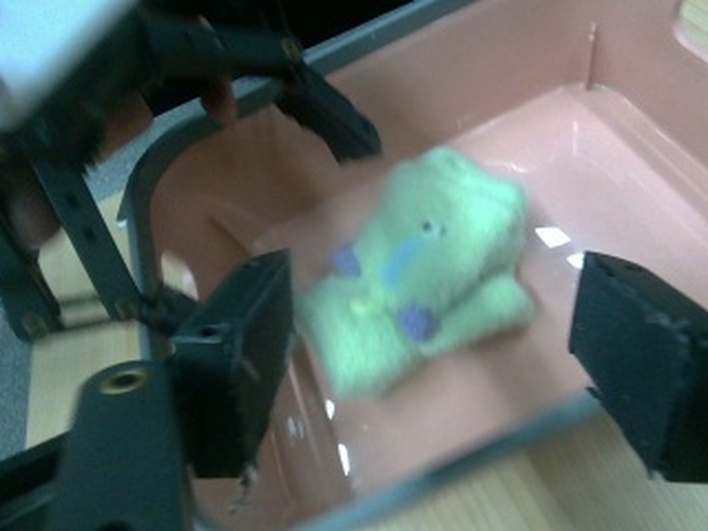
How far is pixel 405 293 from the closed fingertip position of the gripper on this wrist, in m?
0.089

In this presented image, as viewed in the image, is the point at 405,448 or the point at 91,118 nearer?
the point at 91,118

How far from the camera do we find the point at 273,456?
0.713ft

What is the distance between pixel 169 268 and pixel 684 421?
0.675 feet

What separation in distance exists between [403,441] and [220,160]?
0.164 meters

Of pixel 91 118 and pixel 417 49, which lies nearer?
pixel 91 118

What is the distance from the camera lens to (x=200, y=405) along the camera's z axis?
7.3 cm

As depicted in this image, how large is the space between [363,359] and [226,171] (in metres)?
0.127

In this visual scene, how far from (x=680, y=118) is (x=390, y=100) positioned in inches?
5.85

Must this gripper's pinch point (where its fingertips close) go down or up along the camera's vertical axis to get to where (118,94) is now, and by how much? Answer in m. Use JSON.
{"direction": "up", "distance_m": 0.057}

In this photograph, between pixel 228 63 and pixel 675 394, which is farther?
pixel 228 63

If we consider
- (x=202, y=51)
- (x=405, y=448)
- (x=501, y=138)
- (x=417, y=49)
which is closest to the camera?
(x=202, y=51)

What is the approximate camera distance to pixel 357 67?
0.236 m

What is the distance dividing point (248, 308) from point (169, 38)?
0.109 meters

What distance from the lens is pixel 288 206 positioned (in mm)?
287

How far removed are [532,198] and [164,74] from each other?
18.7 cm

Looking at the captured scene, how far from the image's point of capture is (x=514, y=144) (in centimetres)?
27.5

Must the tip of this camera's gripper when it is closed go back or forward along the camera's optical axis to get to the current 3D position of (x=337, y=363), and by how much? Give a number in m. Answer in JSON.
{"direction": "forward", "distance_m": 0.083}

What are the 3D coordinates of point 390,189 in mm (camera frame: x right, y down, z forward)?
(17, -36, 226)

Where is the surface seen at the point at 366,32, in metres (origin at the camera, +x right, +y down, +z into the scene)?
(0.006, -0.112, 0.230)

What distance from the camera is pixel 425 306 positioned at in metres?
0.196

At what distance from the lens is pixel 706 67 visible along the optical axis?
0.204 m

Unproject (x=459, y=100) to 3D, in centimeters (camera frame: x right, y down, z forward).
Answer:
(6.0, -9.4, 26.9)

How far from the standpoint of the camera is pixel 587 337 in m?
0.093

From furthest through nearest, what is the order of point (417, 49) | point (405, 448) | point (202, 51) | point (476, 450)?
point (417, 49) > point (405, 448) > point (202, 51) > point (476, 450)

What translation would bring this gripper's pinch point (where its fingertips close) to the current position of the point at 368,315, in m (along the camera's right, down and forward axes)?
(-0.010, 0.015, 0.093)

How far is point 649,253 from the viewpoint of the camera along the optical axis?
21.9cm
